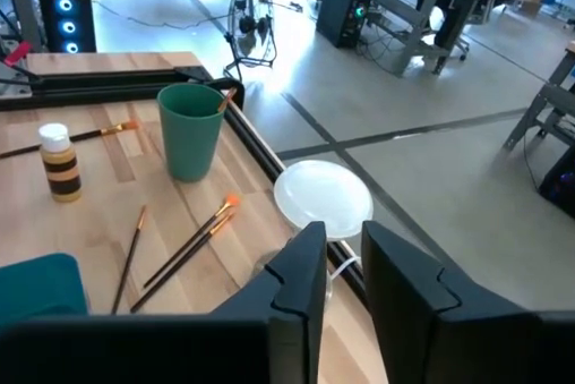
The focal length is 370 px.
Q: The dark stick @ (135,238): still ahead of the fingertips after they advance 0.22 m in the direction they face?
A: Yes.
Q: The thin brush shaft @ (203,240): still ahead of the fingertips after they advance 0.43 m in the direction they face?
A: No.
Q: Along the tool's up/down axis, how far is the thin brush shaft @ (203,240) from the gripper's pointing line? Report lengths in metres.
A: down by 0.183
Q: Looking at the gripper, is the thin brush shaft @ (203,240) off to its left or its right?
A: left
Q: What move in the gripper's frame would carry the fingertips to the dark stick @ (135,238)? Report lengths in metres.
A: left by 0.229 / down by 0.169 / forward by 0.293
